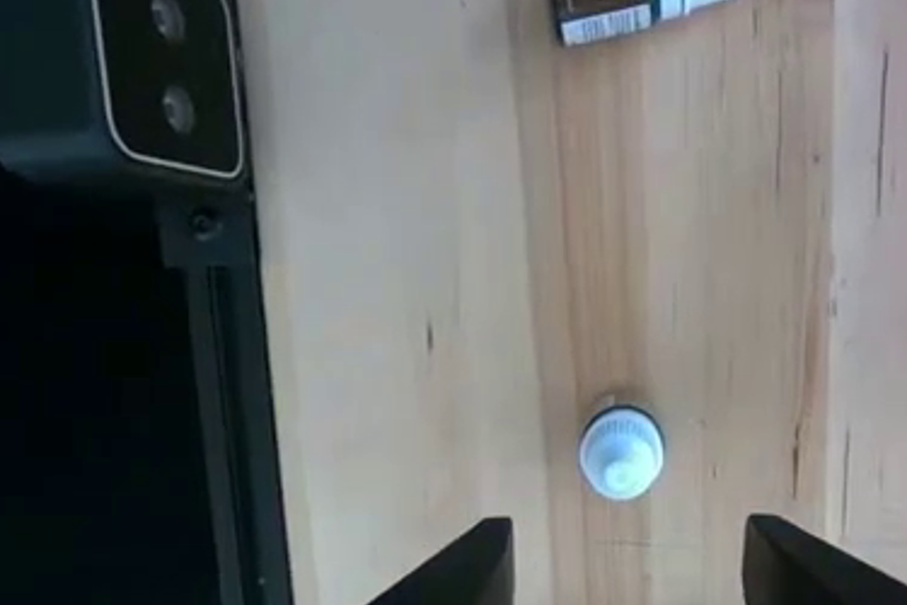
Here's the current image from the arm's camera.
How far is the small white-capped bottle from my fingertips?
5.2 cm.
